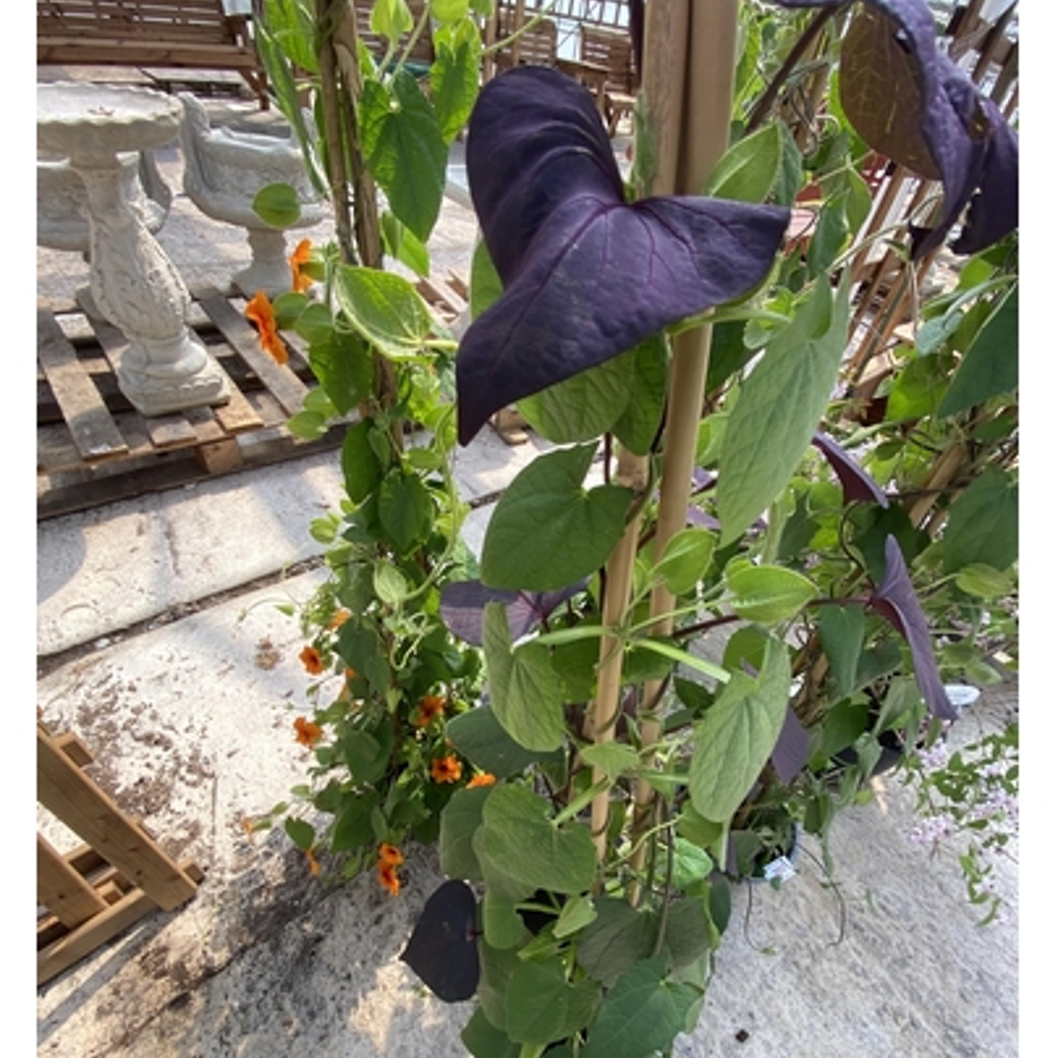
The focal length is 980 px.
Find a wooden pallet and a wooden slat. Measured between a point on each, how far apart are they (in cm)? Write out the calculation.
Wooden pallet: pixel (184, 438), depth ≈ 188.4 cm
Wooden slat: pixel (106, 826), depth ≈ 109.3 cm
Difference in the image plane ≈ 59.0 cm
Depth difference = 188.4 - 109.3 = 79.1 cm
Total distance = √(difference in the image plane² + depth difference²) = √(59.0² + 79.1²) = 98.7 cm
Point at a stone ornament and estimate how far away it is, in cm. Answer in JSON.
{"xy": [129, 242], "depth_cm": 185.6}
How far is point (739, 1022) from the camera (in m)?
1.182
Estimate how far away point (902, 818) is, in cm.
144.6
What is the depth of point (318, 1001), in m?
1.174
